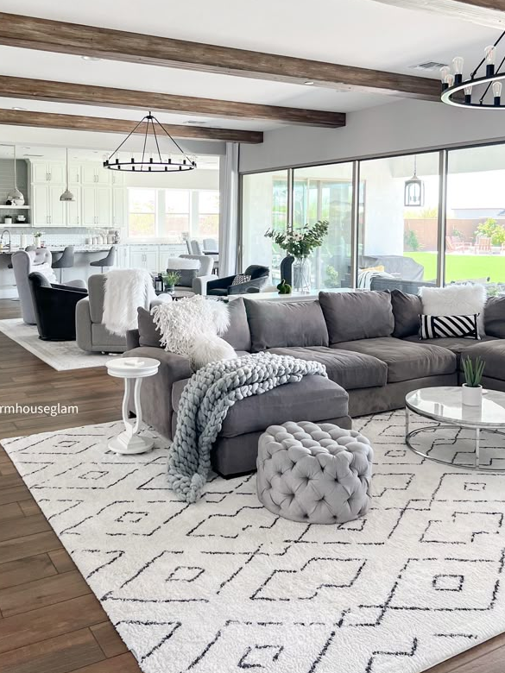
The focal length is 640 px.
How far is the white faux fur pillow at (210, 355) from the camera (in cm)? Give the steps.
Edges: (189, 360), (233, 347)
Actual size ~ 28.2 cm
Apparent size = sqrt((233 - 189)**2 + (360 - 347)**2) = 46 px
Depth = focal length * actual size / apparent size = 640 * 28.2 / 46 = 392.3 cm
